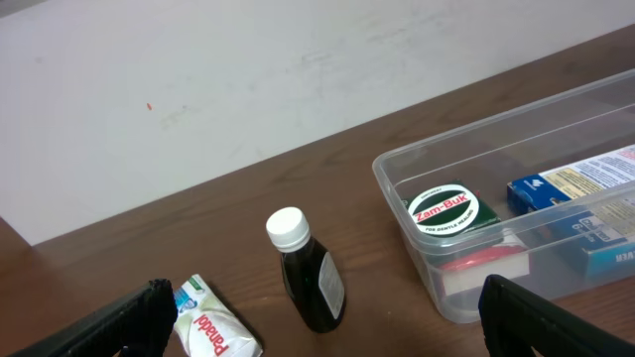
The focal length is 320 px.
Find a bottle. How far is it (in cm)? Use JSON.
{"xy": [314, 286], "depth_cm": 25.3}
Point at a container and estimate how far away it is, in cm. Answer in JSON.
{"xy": [576, 124], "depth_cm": 30.7}
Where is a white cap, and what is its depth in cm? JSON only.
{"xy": [288, 224], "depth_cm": 23.8}
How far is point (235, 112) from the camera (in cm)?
57.5
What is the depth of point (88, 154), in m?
0.573
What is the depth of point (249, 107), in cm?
57.4
